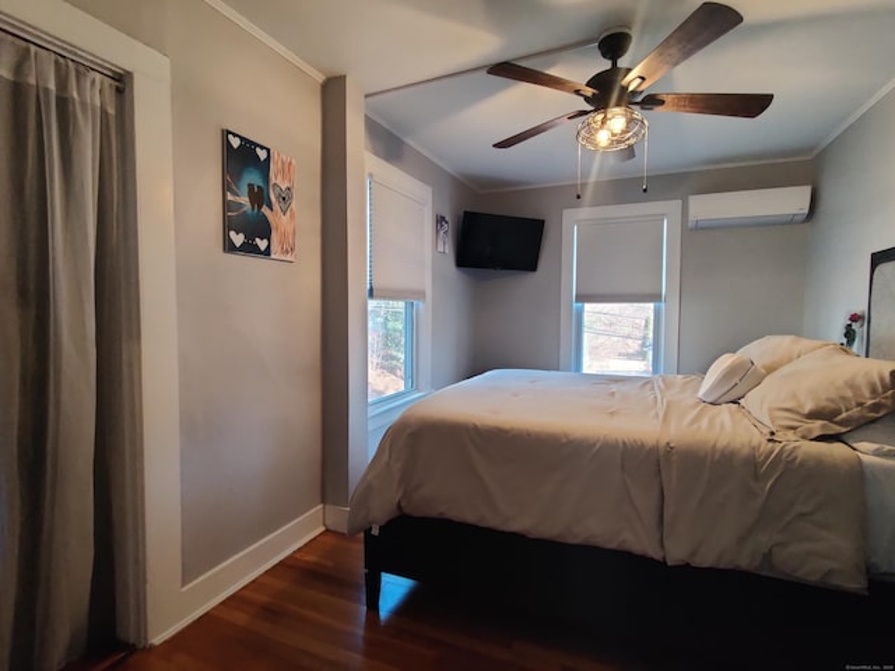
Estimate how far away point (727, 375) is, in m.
1.932
